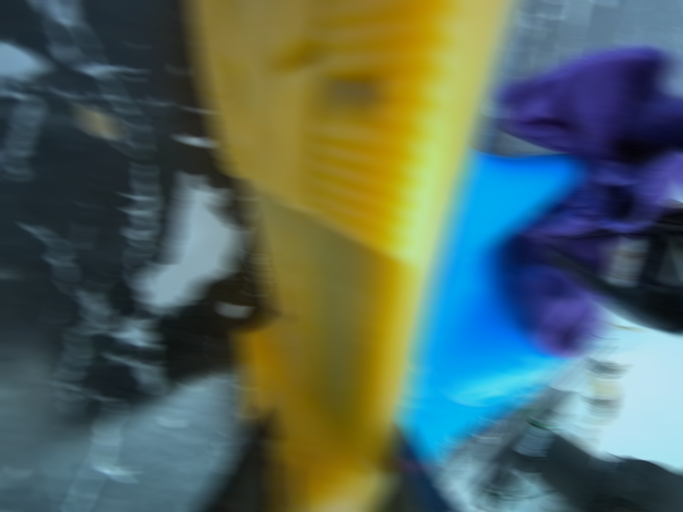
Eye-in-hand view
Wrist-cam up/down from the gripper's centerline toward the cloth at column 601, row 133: up
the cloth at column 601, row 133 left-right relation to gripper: right
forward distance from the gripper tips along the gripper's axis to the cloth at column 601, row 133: 8 cm
